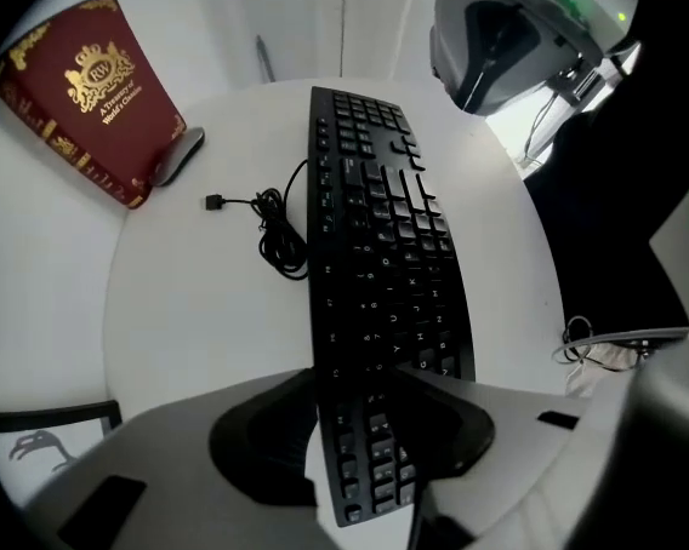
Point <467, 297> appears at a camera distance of 15.2 cm.
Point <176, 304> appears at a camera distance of 14.6 cm.
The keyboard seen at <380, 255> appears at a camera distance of 12.0 cm.
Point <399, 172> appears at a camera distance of 13.7 cm.
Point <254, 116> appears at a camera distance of 21.5 cm.
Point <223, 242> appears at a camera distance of 16.1 cm.
